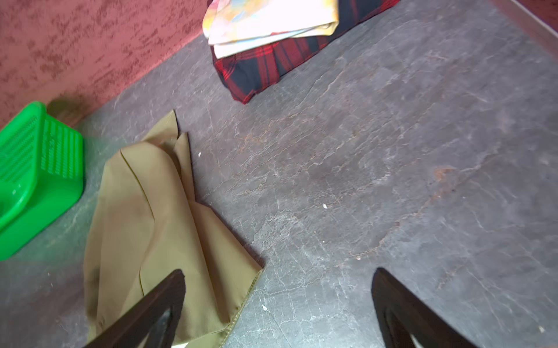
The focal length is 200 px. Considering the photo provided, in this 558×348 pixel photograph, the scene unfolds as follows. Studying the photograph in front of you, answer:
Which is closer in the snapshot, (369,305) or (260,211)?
(369,305)

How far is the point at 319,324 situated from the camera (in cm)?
21.6

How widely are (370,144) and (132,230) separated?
355 mm

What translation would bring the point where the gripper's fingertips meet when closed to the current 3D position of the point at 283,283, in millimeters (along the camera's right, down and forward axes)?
(10, 82, 148)

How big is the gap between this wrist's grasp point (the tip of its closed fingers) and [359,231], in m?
0.165

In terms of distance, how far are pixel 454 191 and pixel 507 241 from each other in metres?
0.055

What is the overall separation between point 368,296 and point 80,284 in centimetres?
50.5

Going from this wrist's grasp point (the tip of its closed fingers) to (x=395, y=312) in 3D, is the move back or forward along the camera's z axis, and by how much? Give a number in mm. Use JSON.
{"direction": "back", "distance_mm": 22}

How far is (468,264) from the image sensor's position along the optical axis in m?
0.185

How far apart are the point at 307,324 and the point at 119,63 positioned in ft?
2.091

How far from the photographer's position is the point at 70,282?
1.268 feet

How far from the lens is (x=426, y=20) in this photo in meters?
0.262

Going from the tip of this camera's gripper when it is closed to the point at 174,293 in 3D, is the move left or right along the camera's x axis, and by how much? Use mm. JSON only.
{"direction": "left", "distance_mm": 44}

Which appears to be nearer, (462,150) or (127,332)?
(127,332)

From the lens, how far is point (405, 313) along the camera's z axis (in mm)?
67

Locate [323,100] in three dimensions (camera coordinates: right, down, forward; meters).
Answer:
(0.069, -0.094, 0.288)

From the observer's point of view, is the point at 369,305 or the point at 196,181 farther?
the point at 196,181

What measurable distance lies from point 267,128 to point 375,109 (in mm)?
154

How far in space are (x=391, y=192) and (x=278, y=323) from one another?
19.6 centimetres

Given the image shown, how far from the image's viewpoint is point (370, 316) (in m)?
0.202

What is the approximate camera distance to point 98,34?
0.419m

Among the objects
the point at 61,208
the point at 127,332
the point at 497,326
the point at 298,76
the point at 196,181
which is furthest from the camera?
the point at 61,208

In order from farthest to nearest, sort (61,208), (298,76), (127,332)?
1. (61,208)
2. (298,76)
3. (127,332)

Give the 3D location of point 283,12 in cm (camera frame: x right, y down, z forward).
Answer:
(0.9, -17.6, 23.6)

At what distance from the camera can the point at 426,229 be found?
20.4 cm

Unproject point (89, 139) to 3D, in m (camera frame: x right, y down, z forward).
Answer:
(-0.478, -0.070, 0.505)

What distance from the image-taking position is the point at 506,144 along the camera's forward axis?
19.8cm
